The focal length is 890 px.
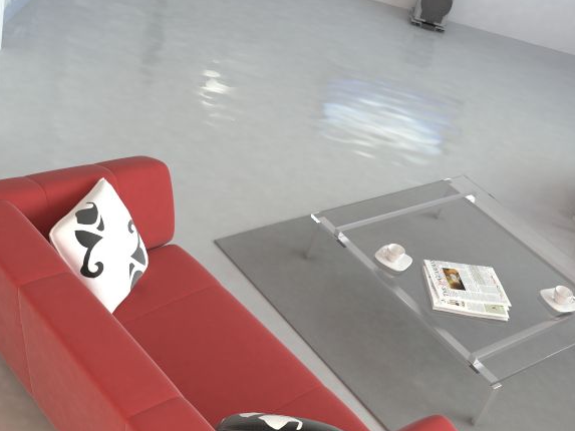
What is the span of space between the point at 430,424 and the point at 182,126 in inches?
113

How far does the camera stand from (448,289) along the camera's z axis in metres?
3.93

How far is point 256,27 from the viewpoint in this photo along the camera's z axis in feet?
21.5

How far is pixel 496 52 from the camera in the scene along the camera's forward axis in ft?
23.9

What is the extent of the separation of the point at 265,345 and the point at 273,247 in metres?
1.18

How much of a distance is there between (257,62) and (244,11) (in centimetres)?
85

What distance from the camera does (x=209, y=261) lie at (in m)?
4.20

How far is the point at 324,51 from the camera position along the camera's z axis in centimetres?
649

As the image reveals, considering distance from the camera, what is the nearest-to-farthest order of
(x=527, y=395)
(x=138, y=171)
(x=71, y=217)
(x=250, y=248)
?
(x=71, y=217) < (x=138, y=171) < (x=527, y=395) < (x=250, y=248)

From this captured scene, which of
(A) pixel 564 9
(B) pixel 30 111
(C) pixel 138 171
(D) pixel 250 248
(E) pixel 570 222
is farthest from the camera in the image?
(A) pixel 564 9

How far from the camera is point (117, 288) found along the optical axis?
10.4 feet

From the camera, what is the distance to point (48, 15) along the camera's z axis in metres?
5.89

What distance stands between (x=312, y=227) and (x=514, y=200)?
4.74ft

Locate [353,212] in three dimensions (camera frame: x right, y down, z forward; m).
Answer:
(0.32, -0.01, 4.30)

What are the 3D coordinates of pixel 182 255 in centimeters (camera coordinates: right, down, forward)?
(-42, 16, 356)

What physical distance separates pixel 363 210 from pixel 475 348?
94 centimetres

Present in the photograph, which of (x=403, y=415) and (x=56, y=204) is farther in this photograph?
(x=403, y=415)

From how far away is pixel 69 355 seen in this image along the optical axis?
2.54 m

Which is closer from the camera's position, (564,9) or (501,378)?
(501,378)

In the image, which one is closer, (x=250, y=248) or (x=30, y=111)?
(x=250, y=248)

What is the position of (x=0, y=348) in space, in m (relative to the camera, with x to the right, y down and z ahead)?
(-1.03, 0.47, 3.15)

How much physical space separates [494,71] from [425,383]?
371cm

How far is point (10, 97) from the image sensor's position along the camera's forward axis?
4935 mm
